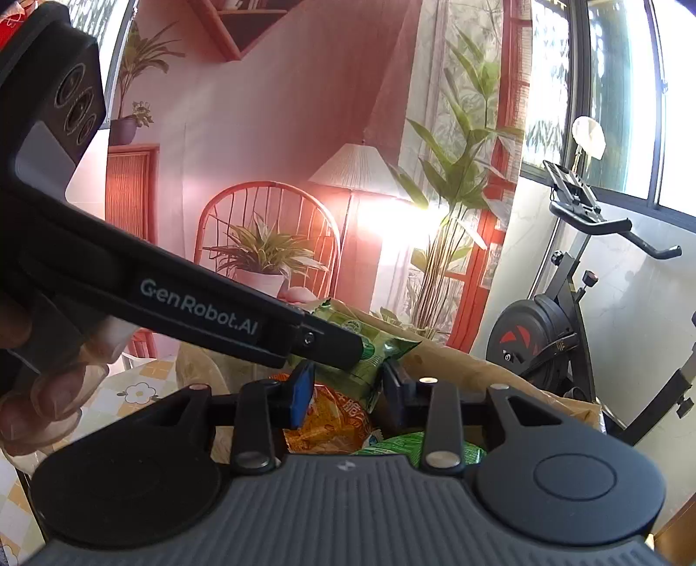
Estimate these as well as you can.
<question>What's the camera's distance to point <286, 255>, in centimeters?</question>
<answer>Its depth is about 88.1 cm.</answer>
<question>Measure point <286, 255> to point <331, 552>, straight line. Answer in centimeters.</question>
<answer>Estimated: 87.1 cm.</answer>
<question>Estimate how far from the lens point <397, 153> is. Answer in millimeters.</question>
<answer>Looks like 811 mm.</answer>
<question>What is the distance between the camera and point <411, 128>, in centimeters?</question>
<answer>Around 78.7 cm.</answer>
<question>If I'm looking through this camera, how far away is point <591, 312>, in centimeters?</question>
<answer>Looks like 107.3 cm.</answer>
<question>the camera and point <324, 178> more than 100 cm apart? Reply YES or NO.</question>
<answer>NO</answer>
